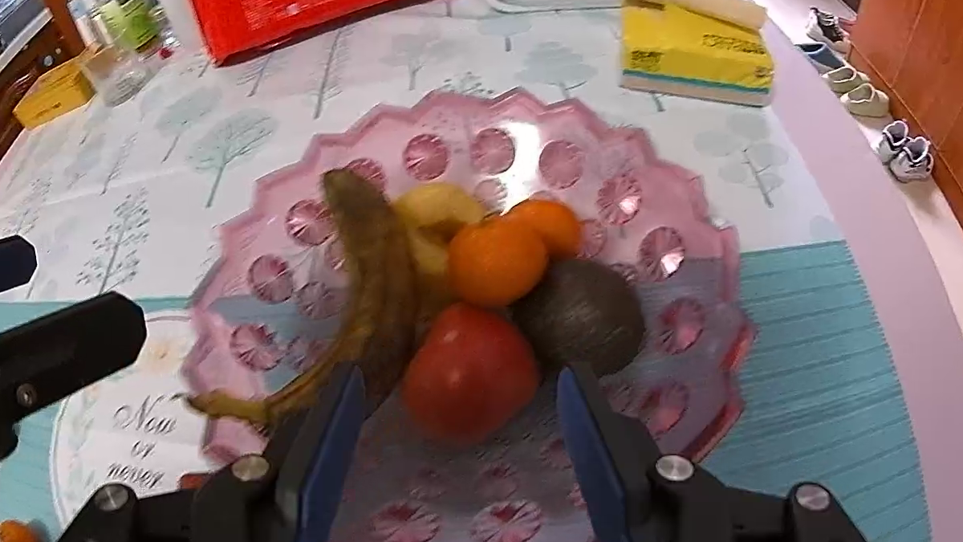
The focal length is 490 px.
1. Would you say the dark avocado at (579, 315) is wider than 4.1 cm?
Yes
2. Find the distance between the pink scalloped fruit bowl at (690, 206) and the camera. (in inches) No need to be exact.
I'd estimate 9 in.
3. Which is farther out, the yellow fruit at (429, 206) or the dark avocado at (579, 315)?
It's the yellow fruit.
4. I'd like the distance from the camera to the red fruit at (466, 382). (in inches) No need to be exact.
That's 8 in.
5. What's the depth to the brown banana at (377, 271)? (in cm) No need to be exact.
21 cm from the camera.
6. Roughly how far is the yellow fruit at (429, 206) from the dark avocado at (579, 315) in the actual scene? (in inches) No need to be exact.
Just about 4 in.
